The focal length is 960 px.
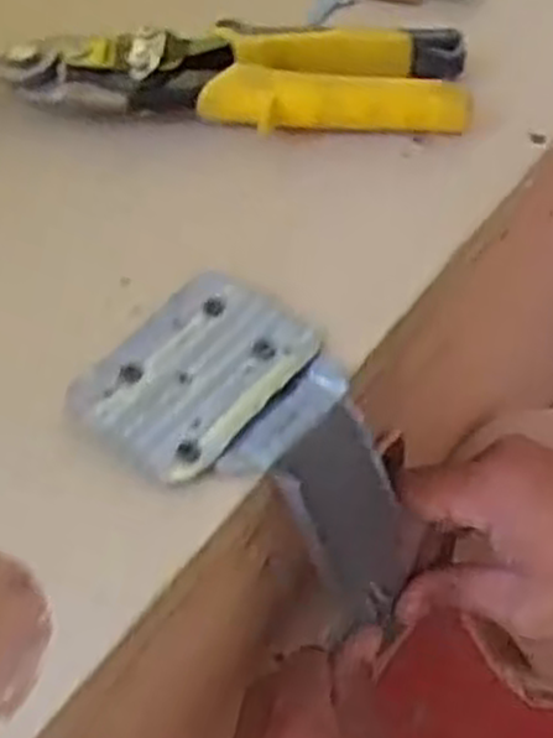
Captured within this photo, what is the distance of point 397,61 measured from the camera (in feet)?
1.379

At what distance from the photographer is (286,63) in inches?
16.30

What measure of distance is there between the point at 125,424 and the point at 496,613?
167mm

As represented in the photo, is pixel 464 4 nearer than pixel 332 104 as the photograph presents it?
No

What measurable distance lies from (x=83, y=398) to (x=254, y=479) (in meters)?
0.066

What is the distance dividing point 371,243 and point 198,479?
16.0 cm

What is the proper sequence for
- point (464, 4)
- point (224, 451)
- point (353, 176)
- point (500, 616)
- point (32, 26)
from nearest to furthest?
point (224, 451), point (500, 616), point (353, 176), point (464, 4), point (32, 26)

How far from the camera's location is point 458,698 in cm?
65.1

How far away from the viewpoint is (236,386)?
13.16 inches

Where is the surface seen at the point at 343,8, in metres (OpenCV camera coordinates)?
(0.034, -0.184, 0.478)

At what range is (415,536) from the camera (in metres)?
0.402

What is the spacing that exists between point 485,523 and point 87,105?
0.784 feet

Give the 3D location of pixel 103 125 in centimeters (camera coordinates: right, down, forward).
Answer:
(-7.5, -10.6, 41.7)

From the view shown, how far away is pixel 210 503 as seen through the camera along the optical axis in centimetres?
31.1

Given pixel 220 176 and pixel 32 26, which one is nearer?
pixel 220 176

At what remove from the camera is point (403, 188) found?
42.0cm

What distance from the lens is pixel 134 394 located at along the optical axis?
1.095 feet

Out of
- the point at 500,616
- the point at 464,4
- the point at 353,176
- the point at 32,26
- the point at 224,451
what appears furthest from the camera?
the point at 32,26

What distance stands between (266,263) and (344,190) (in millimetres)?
48

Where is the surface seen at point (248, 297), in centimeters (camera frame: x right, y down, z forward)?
(-1.0, -2.6, 35.1)

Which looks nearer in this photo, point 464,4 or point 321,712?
point 321,712

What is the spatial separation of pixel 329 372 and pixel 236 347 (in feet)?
0.112

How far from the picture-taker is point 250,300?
13.82 inches
